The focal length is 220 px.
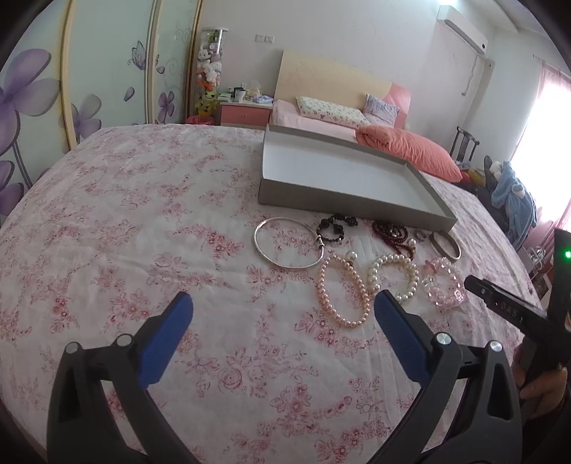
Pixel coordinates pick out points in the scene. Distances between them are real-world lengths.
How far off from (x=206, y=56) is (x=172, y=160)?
1878mm

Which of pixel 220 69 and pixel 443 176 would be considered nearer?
pixel 443 176

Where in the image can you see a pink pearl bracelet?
[342, 292]

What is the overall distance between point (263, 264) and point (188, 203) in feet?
0.38

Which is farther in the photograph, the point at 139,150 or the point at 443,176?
the point at 443,176

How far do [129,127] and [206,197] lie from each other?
1.189 ft

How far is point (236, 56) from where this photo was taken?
1.57 metres

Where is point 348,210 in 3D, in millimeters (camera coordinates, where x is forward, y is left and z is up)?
(264, -80, 28)

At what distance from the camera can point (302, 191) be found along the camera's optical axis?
24.2 cm

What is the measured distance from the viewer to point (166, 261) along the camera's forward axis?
173 millimetres

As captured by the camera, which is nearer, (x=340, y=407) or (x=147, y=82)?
(x=340, y=407)

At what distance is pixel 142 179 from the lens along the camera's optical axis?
0.25 meters

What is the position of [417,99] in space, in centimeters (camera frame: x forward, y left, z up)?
(190.5, -157.8, 158.9)

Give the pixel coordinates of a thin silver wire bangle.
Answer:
[287, 246]

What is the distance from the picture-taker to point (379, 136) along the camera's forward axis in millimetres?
1190

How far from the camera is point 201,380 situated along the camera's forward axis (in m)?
0.12

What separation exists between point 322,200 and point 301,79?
2.07m

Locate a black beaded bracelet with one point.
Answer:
(333, 228)

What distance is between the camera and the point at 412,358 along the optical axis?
64 mm

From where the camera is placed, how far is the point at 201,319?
147 mm
